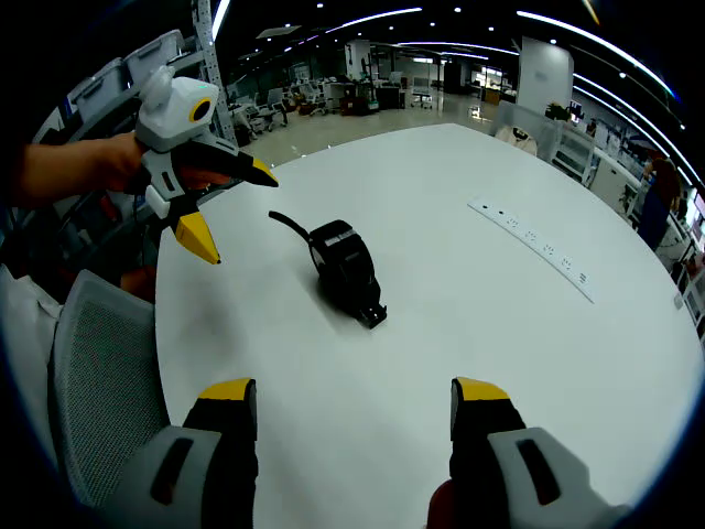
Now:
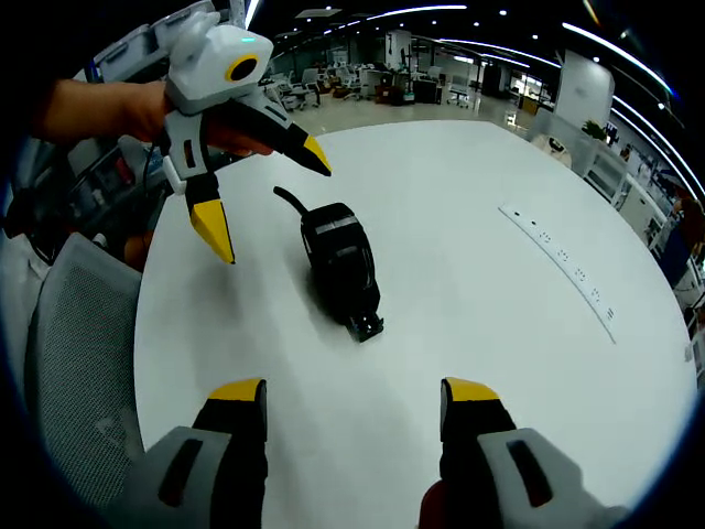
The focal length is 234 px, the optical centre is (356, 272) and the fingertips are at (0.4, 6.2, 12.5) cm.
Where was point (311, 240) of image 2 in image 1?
[322, 252]
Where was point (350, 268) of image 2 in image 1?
[355, 270]
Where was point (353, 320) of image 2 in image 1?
[362, 311]
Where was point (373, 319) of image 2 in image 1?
[378, 308]
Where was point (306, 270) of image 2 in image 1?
[313, 279]
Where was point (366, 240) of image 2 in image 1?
[364, 247]
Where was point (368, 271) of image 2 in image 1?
[369, 270]
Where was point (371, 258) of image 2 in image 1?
[370, 260]
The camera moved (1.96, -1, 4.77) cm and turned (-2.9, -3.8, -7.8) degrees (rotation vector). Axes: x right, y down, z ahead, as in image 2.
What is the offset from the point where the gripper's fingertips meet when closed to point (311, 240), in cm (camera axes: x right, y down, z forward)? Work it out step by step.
Match in image 1: (322, 252)
Lens distortion: small
With the camera's turn undone = (322, 252) rotated by (2.9, 3.8, 7.8) degrees = (341, 237)
Shift in x = 341 - 311 = 30 px
Pixels from centre = 341 - 356 = -15 px
Depth = (focal length × move right - pixels from centre × move ahead) / shift = (234 × 1.96 - (-15) × 4.77) / 30 = (458.64 - (-71.55)) / 30 = 530.19 / 30 = 17.7 cm
Right of the camera = (x - centre x) × depth / focal length = (311 - 356) × 17.7 / 234 = -3.4 cm
Down from the camera = (y - centre y) × depth / focal length = (240 - 272) × 17.7 / 234 = -2.4 cm
From the fingertips = (right, down, depth) - fingertips = (-3.4, -2.4, 17.7) - (0.4, 6.2, 12.5) = (-3.8, -8.6, 5.2) cm
Between the fingers? no
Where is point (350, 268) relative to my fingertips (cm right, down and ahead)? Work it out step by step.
Match in image 1: (355, 270)
Lens distortion: small
With the camera's turn undone = (355, 270) rotated by (2.9, 3.8, 7.8) degrees = (372, 259)
Shift in x = 372 - 350 = 22 px
Pixels from centre = 372 - 356 = 16 px
Depth = (focal length × move right - pixels from centre × move ahead) / shift = (234 × 1.96 - 16 × 4.77) / 22 = (458.64 - 76.32) / 22 = 382.32 / 22 = 17.4 cm
Right of the camera = (x - centre x) × depth / focal length = (350 - 356) × 17.4 / 234 = -0.4 cm
Down from the camera = (y - centre y) × depth / focal length = (268 - 272) × 17.4 / 234 = -0.3 cm
From the fingertips = (right, down, depth) - fingertips = (-0.4, -0.3, 17.4) - (0.4, 6.2, 12.5) = (-0.8, -6.5, 4.9) cm
Between the fingers? no
